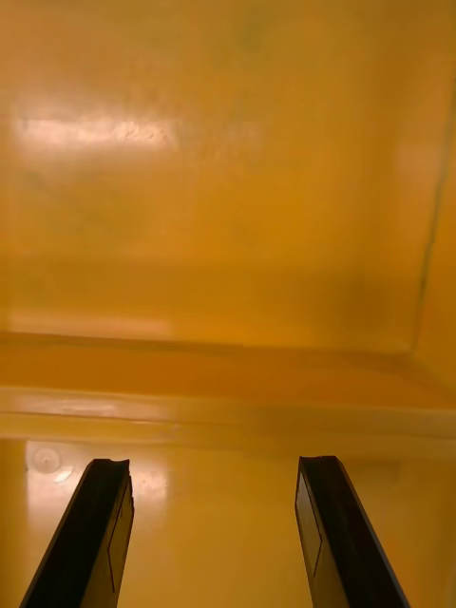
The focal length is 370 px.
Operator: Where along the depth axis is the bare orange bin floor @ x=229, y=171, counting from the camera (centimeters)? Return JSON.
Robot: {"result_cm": 22.4}
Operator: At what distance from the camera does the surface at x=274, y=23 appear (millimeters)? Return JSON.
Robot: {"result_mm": 207}
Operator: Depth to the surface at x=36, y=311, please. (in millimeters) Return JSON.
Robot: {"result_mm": 244}
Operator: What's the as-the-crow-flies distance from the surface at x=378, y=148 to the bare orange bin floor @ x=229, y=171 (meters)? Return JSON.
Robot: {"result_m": 0.090}
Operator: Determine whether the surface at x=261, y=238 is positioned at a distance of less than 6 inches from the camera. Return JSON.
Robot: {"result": false}
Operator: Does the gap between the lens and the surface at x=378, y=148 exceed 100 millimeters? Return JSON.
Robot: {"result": true}
